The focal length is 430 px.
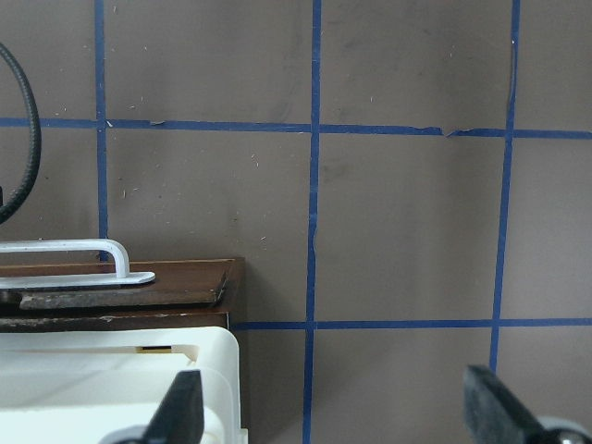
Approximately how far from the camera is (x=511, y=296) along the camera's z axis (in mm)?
547

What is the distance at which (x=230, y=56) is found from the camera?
1.612 ft

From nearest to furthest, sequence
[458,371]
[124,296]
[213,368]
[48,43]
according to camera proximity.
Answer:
1. [213,368]
2. [124,296]
3. [48,43]
4. [458,371]

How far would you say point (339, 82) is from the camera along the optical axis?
50.4 cm

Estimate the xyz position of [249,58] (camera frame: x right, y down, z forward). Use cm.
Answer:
(-5.5, -18.9, 49.3)

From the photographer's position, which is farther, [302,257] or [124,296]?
[302,257]

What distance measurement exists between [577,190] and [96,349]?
563 millimetres

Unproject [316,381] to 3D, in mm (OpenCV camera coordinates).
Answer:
(25, 198, 539)

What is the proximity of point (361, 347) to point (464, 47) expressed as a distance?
1.263ft

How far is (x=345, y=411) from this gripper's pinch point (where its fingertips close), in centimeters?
42.8

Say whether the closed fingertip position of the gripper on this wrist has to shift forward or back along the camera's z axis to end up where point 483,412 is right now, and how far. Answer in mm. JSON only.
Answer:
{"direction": "back", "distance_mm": 31}

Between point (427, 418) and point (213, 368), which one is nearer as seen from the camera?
point (213, 368)

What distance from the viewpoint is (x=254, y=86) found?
1.630 feet

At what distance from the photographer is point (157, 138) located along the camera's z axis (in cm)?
49.5

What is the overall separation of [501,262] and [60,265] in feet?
1.758

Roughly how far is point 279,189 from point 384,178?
0.127 meters

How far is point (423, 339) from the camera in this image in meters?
0.544

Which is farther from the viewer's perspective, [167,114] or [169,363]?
[167,114]

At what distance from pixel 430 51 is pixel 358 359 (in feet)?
1.262

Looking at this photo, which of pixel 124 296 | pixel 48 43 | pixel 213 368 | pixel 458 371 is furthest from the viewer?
pixel 458 371

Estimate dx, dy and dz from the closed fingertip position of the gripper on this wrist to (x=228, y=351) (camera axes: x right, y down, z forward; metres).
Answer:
(-0.057, 0.027, 0.124)

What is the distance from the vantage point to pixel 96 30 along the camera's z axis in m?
0.478

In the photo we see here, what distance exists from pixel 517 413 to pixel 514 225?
1.570 feet

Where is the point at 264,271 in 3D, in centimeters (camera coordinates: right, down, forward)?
(-4.0, 5.8, 52.0)

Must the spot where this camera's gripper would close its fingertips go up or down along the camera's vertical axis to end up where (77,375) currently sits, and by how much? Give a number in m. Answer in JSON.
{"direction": "down", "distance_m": 0.029}

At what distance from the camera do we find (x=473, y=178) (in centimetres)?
52.8

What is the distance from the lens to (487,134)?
20.61 inches
